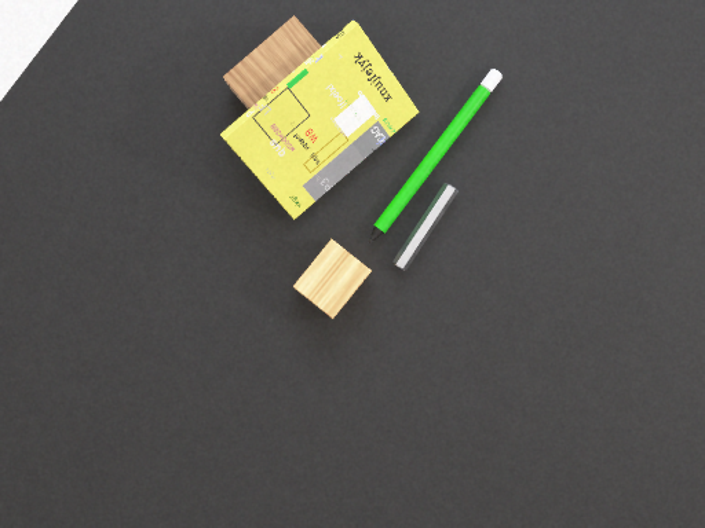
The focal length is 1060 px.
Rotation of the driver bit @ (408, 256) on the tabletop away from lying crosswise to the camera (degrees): 57
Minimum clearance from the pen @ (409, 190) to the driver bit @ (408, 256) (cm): 1.0
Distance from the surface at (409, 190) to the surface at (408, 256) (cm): 3.9
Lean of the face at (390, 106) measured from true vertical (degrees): 52
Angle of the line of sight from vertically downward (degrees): 1
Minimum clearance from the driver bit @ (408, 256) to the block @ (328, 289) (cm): 1.4
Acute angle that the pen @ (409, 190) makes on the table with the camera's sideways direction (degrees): 53
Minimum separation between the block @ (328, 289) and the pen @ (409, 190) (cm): 1.2
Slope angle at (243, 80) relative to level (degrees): 0
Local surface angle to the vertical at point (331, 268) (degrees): 90
